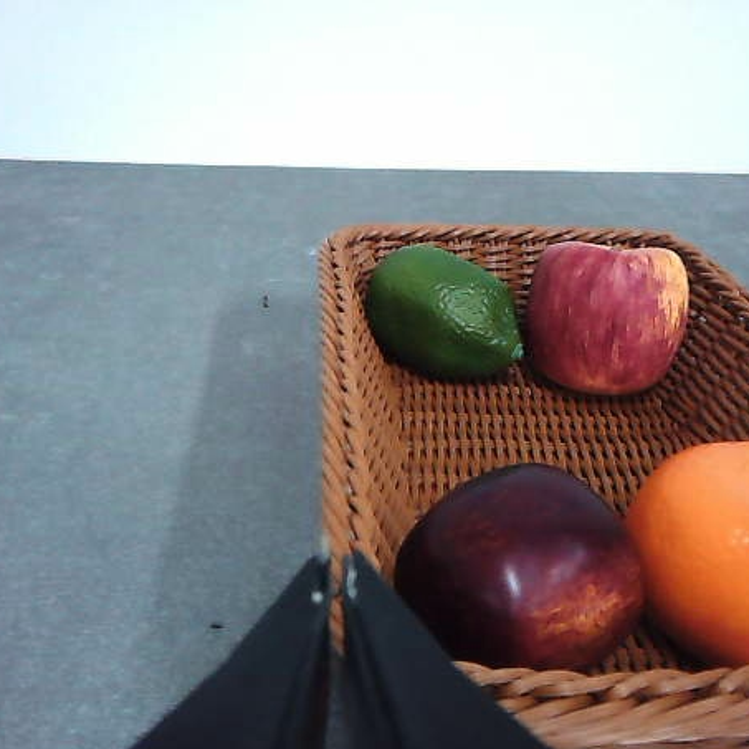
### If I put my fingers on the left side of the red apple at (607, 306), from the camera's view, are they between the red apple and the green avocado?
yes

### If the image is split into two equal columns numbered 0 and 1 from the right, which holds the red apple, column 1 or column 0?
column 0

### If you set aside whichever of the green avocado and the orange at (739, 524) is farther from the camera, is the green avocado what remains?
no

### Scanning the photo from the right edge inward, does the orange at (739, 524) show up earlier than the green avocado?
yes

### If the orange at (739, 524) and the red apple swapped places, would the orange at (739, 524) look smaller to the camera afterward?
yes

